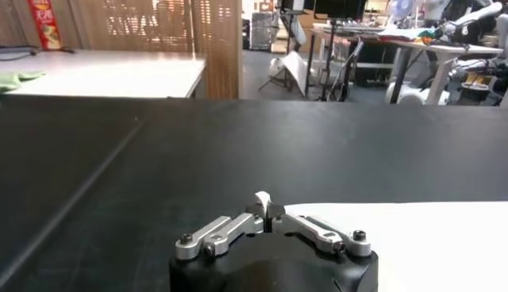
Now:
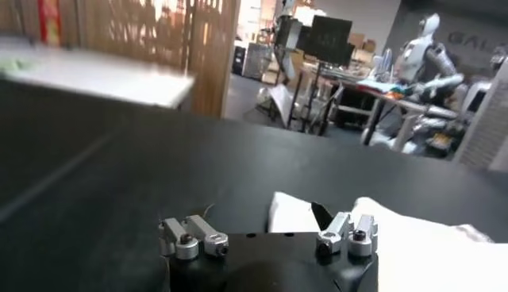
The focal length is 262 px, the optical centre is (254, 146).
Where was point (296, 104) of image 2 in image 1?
[311, 70]
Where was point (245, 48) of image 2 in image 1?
[249, 20]
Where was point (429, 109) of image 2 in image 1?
[469, 49]
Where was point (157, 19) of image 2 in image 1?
[155, 5]
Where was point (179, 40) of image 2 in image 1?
[181, 23]
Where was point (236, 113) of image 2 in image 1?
[251, 90]
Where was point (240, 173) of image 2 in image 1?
[279, 162]
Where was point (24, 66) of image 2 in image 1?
[26, 79]
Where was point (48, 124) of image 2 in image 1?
[57, 140]
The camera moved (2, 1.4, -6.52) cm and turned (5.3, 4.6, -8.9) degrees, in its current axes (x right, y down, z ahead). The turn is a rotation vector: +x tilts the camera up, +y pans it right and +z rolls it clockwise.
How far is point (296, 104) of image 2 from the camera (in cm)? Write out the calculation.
Same point in image 1: (311, 70)
Lens distortion: small
Without the rotation = (311, 70) rotated by (-5.3, -4.6, 8.9) degrees = (297, 104)
Shift in x = 297 - 296 = 1 px, too small to triangulate
Depth by eye ~ 359.0 cm
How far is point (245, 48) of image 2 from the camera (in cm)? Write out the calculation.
Same point in image 1: (249, 20)
Lens distortion: small
Without the rotation = (249, 20) rotated by (-5.3, -4.6, 8.9) degrees = (246, 47)
Shift in x = 246 - 245 = 1 px, too small to triangulate
Depth by eye ~ 622.3 cm
